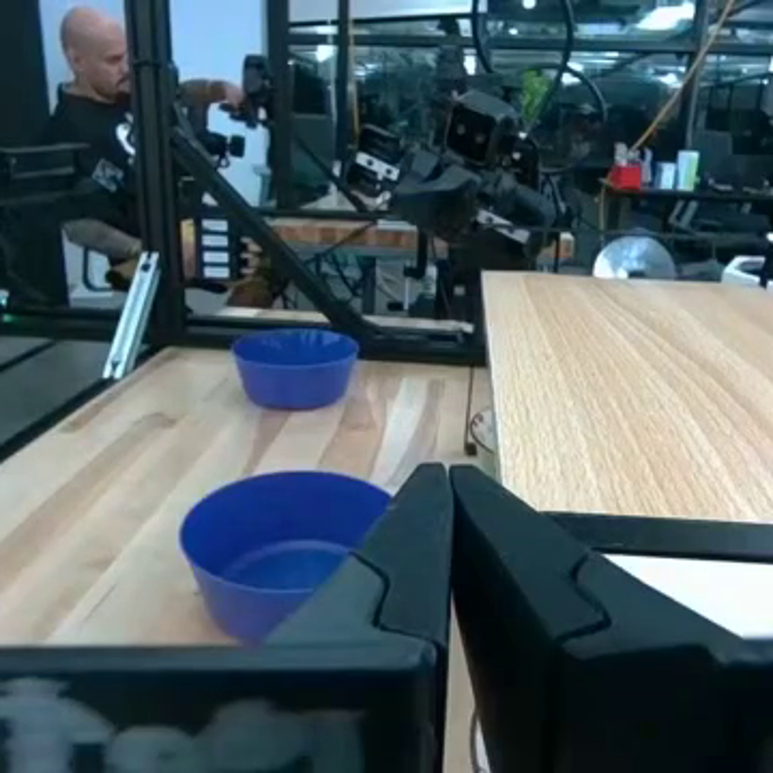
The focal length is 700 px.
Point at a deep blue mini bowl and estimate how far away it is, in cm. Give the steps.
Location: (301, 387)
Opposite edges: (239, 369), (351, 369)
Span in pixels = 351 - 239 = 112 px
Actual span ≈ 10.0 cm
Depth = focal length × actual span / span in pixels = 700 × 10.0 / 112 = 62.5 cm
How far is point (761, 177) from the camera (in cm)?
365.4
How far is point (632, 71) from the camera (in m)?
3.901
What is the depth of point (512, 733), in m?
0.073
